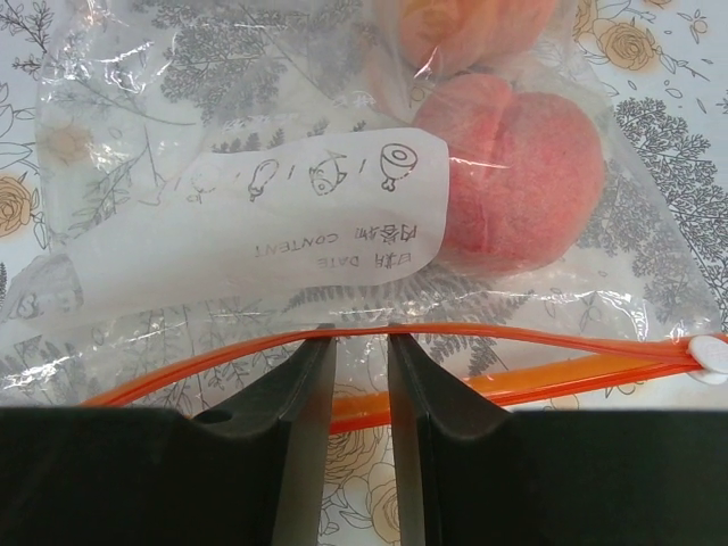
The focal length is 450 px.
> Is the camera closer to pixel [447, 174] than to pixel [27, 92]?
Yes.
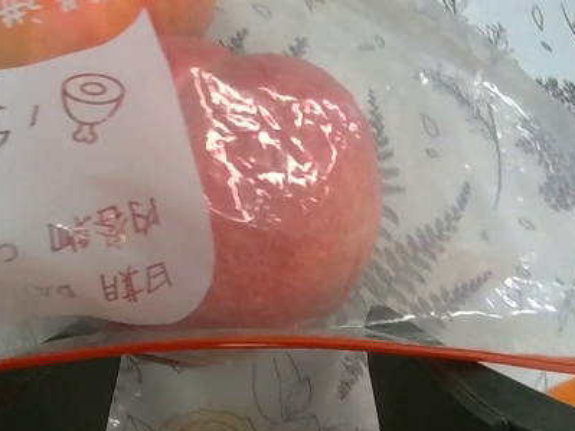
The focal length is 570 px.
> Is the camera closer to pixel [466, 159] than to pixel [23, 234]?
No.
